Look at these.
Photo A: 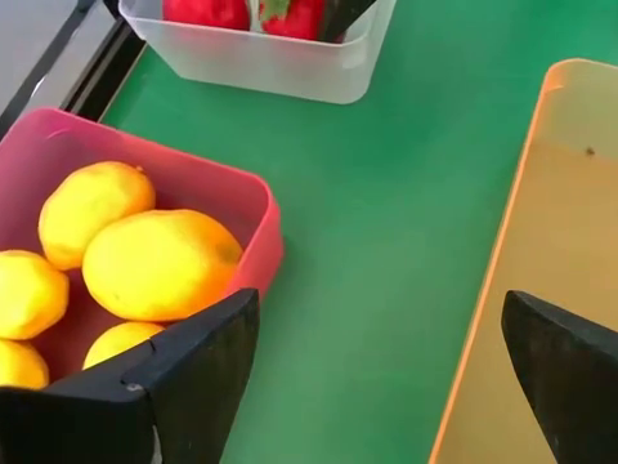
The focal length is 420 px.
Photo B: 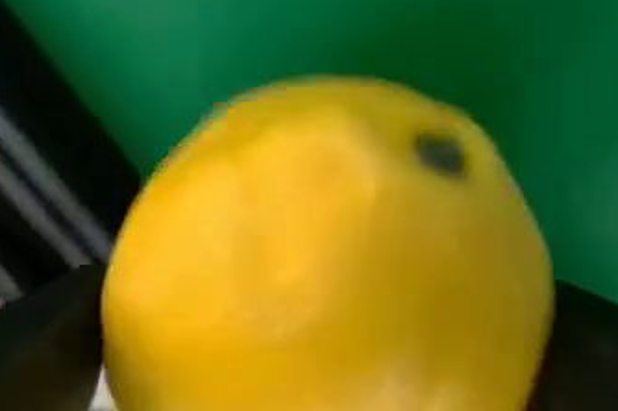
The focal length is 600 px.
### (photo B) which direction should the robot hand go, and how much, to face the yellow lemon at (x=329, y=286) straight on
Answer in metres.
right 0.002, up 0.020

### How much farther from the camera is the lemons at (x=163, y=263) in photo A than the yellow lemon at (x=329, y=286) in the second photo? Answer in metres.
0.157

